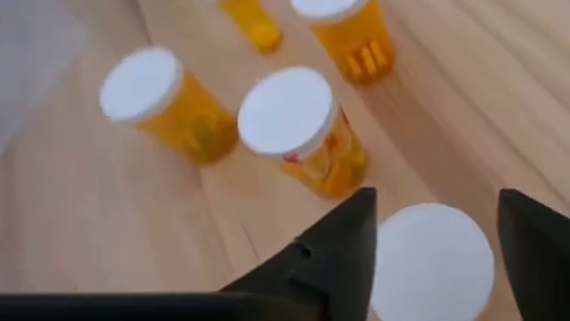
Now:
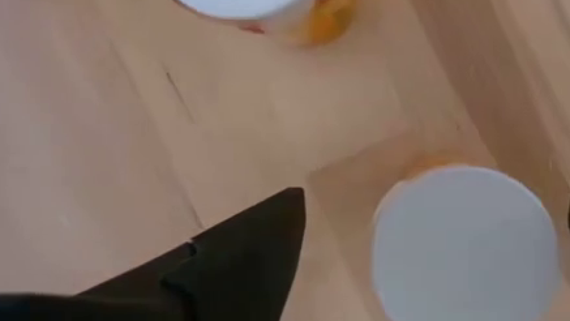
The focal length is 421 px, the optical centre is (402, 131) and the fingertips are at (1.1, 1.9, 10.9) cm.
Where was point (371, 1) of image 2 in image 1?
[377, 163]
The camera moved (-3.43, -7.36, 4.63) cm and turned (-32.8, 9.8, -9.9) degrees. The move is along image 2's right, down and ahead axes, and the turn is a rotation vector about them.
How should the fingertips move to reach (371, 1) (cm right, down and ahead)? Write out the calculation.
Same point in image 1: (377, 163)
Lens distortion: small
Without the rotation = (377, 163) rotated by (32.8, -9.8, 9.9) degrees = (310, -113)
Parallax in y = -113 - 1 = -114 px
Pixels from centre = -113 - 131 = -244 px
Depth = (focal length * move down - pixels from centre * move ahead) / parallax = (421 * (-7.36) - (-244) * 4.63) / (-114) = (-3098.56 - (-1129.72)) / (-114) = -1968.84 / (-114) = 17.3 cm
Right of the camera = (x - centre x) * depth / focal length = (371 - 402) * 17.3 / 421 = -1.3 cm
Down from the camera = (y - centre y) * depth / focal length = (1 - 131) * 17.3 / 421 = -5.3 cm
Offset = (right, down, depth) - fingertips = (-1.3, -5.3, 17.3) - (1.1, 1.9, 10.9) = (-2.4, -7.2, 6.4) cm
Would closing now pinch that exact spot? no
